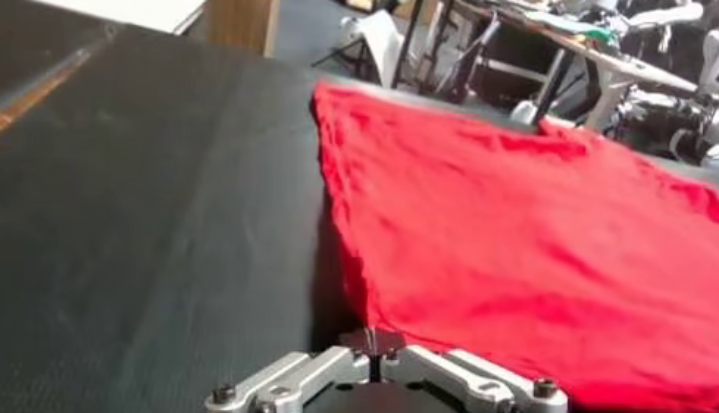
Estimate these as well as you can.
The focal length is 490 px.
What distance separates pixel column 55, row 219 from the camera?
269 mm

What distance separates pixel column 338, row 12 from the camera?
5352 mm

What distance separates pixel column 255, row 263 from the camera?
285 mm

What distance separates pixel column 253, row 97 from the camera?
496 mm

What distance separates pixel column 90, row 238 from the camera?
263 mm

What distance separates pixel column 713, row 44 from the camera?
2004 mm

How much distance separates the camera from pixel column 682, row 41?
3310 mm

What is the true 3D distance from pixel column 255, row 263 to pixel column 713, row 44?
2388 mm

